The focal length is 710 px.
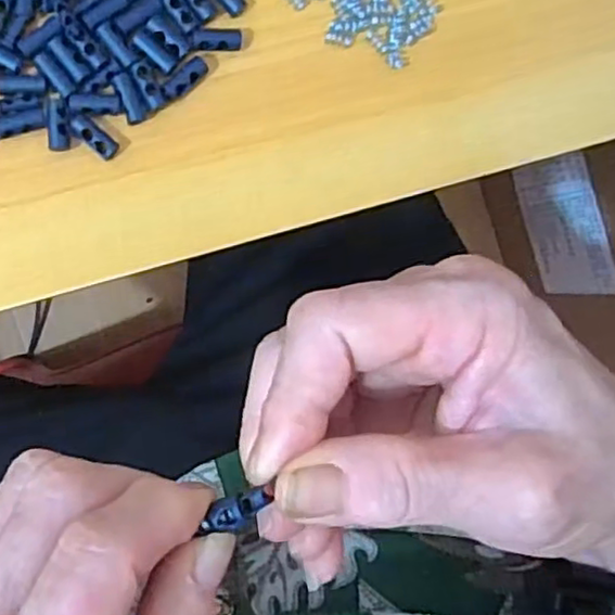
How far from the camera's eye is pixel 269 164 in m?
0.271

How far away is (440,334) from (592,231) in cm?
56.6

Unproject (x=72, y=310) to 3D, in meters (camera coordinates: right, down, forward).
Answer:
(-0.254, 0.003, 0.725)

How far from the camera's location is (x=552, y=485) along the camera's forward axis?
17.5 cm

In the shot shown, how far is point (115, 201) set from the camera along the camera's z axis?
0.256 metres

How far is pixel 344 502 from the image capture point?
0.579 feet

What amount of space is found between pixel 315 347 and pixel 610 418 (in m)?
0.074

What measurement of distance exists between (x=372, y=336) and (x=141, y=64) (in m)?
0.144

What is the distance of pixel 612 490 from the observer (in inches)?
7.44

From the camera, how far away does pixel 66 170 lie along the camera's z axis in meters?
0.250

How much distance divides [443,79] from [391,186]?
4.7cm

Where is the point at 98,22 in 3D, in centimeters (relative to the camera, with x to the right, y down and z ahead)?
(-7.7, -10.5, 24.8)

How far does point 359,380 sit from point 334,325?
0.038 m

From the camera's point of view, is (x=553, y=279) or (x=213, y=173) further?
(x=553, y=279)

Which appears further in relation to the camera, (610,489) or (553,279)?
(553,279)

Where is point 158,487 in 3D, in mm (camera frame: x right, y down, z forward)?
(-37, 44, 170)

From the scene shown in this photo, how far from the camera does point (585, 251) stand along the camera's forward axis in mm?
716

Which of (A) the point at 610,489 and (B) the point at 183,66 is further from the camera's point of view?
(B) the point at 183,66

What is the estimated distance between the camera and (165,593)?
6.79 inches

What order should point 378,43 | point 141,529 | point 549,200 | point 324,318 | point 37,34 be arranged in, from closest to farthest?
point 141,529 < point 324,318 < point 37,34 < point 378,43 < point 549,200

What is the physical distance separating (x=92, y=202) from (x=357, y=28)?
0.400 feet

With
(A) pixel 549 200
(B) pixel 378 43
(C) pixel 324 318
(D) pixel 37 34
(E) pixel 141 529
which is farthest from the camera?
(A) pixel 549 200

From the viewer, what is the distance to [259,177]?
0.271m
